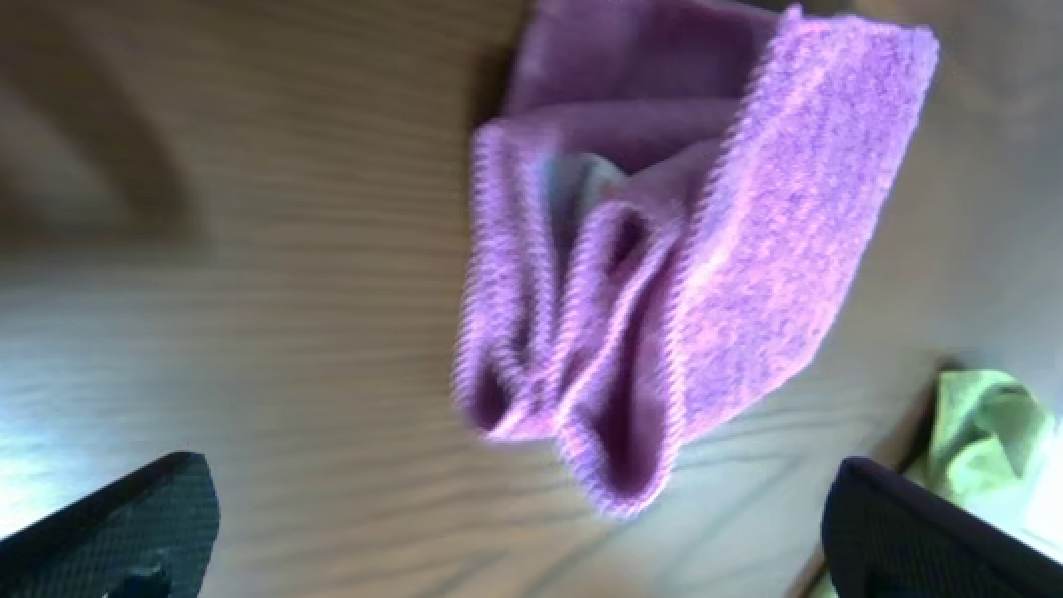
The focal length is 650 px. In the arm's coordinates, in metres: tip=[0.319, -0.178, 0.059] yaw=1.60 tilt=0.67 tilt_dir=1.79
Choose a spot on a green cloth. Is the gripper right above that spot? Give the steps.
Green cloth: at (979, 460)
Where the gripper would land: (320, 324)
Gap right in the picture ≈ 0.399 m
Gap up in the picture ≈ -0.191 m
Picture right, in the arm's axes = (cos(yaw), sin(yaw)) = (cos(1.60), sin(1.60)) = (-0.029, 1.000)
Picture up, in the arm's axes = (-sin(yaw), cos(yaw)) = (-1.000, -0.029)
Move = gap right × picture right + gap up × picture up = 0.399 × (-0.029, 1.000) + (-0.191) × (-1.000, -0.029) = (0.179, 0.405) m
New position = tip + move = (0.319, -0.178) + (0.179, 0.405) = (0.498, 0.227) m
Length of the move = √(0.179² + 0.405²) = 0.443 m
Lined up (within 0.02 m)? 0.443 ≥ 0.02, so no
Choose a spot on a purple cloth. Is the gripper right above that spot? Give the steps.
Purple cloth: at (650, 310)
Where the gripper would land: (320, 324)
Gap right in the picture ≈ 0.058 m
Gap up in the picture ≈ 0.004 m
Picture right, in the arm's axes = (cos(yaw), sin(yaw)) = (cos(1.60), sin(1.60)) = (-0.029, 1.000)
Picture up, in the arm's axes = (-sin(yaw), cos(yaw)) = (-1.000, -0.029)
Move = gap right × picture right + gap up × picture up = 0.058 × (-0.029, 1.000) + 0.004 × (-1.000, -0.029) = (-0.006, 0.058) m
New position = tip + move = (0.319, -0.178) + (-0.006, 0.058) = (0.313, -0.120) m
Length of the move = √((-0.006)² + 0.058²) = 0.058 m
Lined up (within 0.02 m)? 0.058 ≥ 0.02, so no
